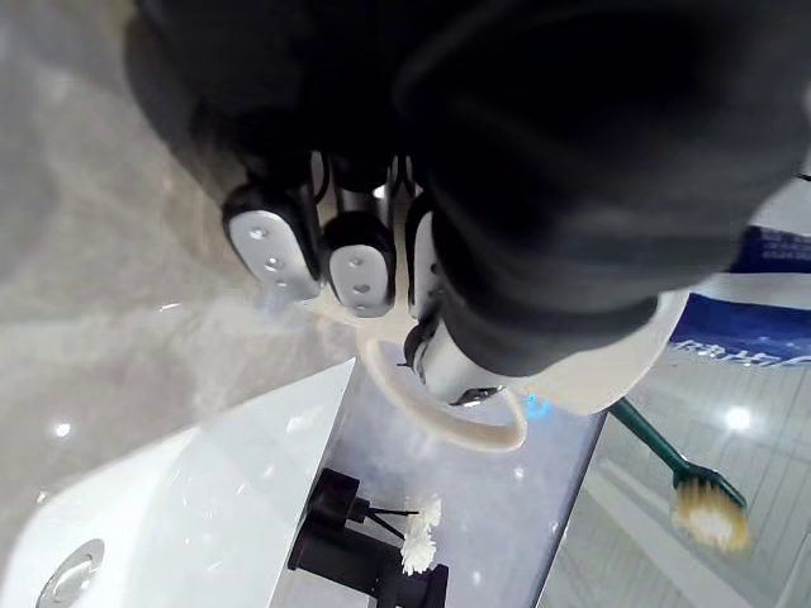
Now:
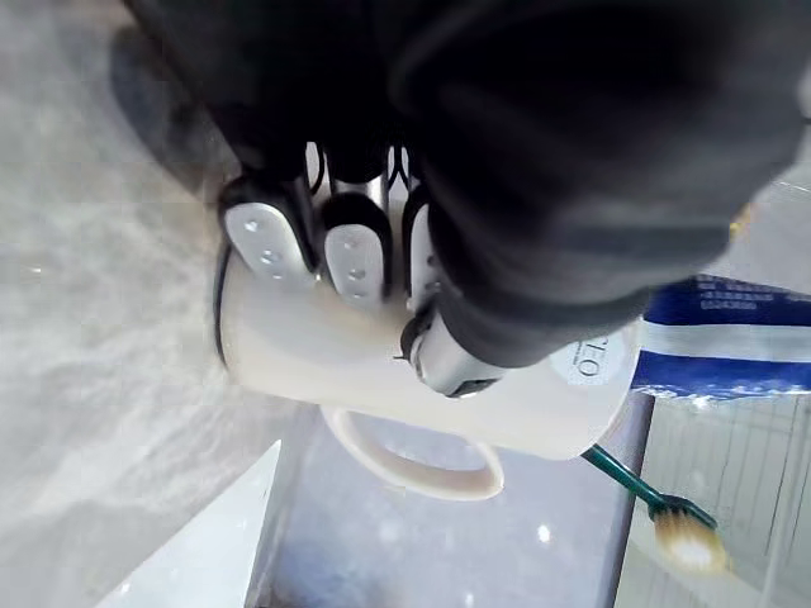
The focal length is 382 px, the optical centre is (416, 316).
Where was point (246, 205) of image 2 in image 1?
moved
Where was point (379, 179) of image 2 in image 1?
on the gripper
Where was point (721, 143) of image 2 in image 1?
on the gripper
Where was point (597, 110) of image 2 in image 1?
on the gripper
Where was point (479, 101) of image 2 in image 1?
on the gripper
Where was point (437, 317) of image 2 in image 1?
on the gripper
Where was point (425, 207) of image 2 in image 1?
on the gripper
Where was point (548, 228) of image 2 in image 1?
on the gripper
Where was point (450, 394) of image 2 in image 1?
on the gripper
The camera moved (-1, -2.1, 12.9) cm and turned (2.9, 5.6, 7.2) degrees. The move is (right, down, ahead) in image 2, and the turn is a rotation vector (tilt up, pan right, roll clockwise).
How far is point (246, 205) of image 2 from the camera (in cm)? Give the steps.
In image 1: it moved, so can't triangulate
Estimated depth ≈ 8.7 cm
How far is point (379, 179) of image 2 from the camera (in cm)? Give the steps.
In image 1: it moves with the camera, so can't triangulate
Estimated depth ≈ 9.6 cm
